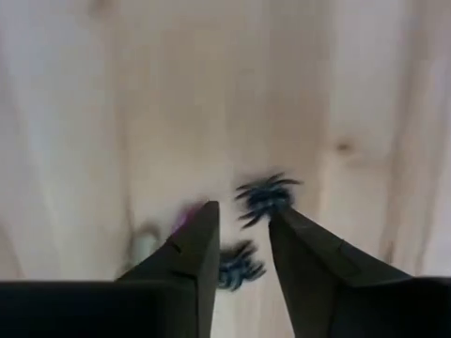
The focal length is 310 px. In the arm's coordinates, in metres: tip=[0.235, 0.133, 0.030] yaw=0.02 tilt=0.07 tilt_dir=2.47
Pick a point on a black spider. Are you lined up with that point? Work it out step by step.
Black spider: pixel (240, 270)
Where the gripper would land: (249, 181)
Gap right in the image ≈ -0.004 m
Gap up in the image ≈ -0.048 m
Image right, in the arm's axes = (cos(yaw), sin(yaw)) = (cos(0.02), sin(0.02)) = (1.000, 0.020)
Image up, in the arm's axes = (-sin(yaw), cos(yaw)) = (-0.020, 1.000)
Move = gap right × image right + gap up × image up = -0.004 × (1.000, 0.020) + (-0.048) × (-0.020, 1.000) = (-0.003, -0.048) m
New position = tip + move = (0.235, 0.133) + (-0.003, -0.048) = (0.232, 0.085) m
Length of the move = √((-0.003)² + (-0.048)²) = 0.048 m
Lined up (within 0.02 m)? 0.048 ≥ 0.02, so no
